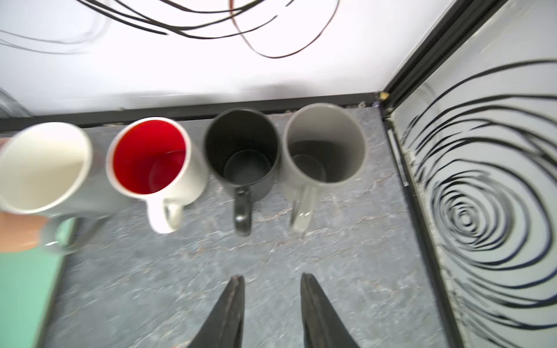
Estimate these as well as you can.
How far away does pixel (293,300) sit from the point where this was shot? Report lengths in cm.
24.4 cm
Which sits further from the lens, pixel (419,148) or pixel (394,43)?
pixel (419,148)
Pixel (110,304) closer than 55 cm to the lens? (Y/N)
Y
